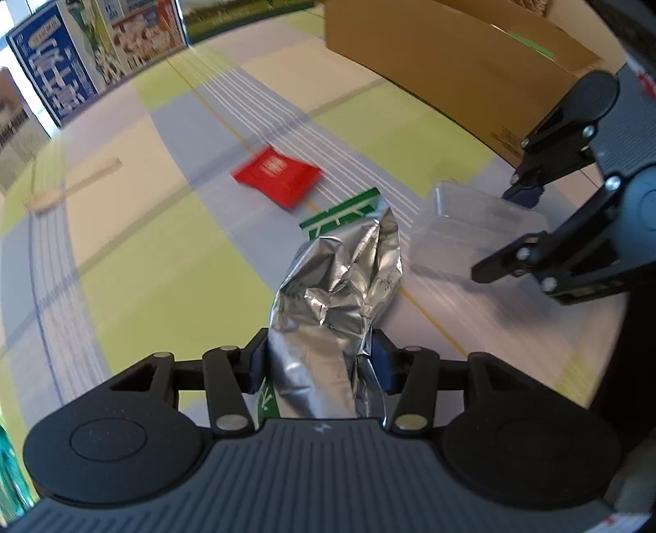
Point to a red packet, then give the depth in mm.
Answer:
(279, 176), 245 mm

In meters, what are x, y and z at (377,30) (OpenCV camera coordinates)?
(0.067, -0.281, 0.292)

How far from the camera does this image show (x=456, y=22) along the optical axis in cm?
20.6

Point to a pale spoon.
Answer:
(47, 199)

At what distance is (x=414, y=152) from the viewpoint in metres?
0.270

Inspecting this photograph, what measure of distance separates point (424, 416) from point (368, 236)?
0.087 m

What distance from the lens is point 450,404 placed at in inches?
6.70

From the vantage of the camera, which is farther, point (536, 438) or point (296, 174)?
point (296, 174)

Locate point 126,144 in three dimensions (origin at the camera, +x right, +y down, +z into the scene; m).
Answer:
(-0.237, -0.143, 0.297)

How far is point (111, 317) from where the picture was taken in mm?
205

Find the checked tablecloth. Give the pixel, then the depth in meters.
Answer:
[135, 287], 0.218 meters

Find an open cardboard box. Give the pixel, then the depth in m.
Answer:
(431, 61), 0.269 m

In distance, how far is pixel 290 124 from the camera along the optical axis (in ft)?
0.960

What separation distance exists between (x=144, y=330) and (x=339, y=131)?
25.1 cm

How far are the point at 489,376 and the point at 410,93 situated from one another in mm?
340

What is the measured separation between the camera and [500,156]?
0.898 feet

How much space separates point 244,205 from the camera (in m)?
0.249

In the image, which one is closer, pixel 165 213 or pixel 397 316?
pixel 397 316

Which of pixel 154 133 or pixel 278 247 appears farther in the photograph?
pixel 154 133

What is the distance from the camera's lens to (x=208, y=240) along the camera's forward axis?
0.769 ft
